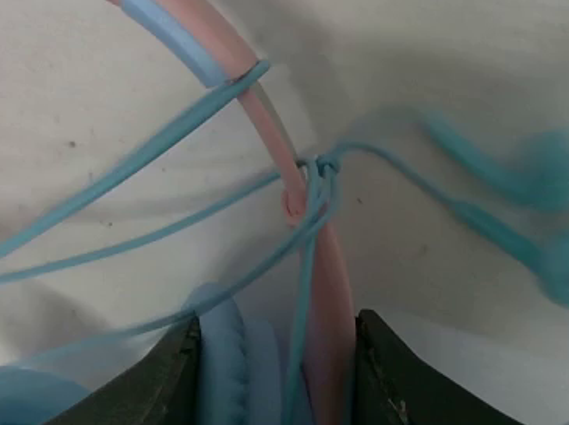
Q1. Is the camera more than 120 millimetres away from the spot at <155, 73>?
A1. yep

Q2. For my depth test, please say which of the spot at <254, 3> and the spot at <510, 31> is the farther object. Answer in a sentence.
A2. In this photo, of the spot at <254, 3> and the spot at <510, 31>, the more distant one is the spot at <254, 3>.

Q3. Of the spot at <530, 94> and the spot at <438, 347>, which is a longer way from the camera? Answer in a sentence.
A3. Of the spot at <530, 94> and the spot at <438, 347>, the one farther from the camera is the spot at <438, 347>.

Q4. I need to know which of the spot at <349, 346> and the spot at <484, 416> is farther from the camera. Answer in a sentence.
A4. Seen from the camera, of the spot at <349, 346> and the spot at <484, 416> the further one is the spot at <349, 346>.

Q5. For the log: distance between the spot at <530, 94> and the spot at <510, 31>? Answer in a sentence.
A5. A string stretched from the spot at <530, 94> to the spot at <510, 31> would measure 13 millimetres.

